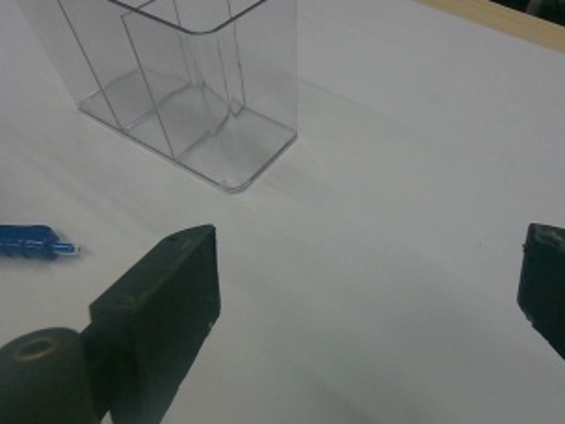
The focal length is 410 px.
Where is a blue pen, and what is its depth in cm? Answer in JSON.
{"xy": [30, 242], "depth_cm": 17.6}
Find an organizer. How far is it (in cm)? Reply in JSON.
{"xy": [177, 67], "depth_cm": 15.8}
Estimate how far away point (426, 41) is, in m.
0.308
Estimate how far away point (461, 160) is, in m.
0.232
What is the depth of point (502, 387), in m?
0.158
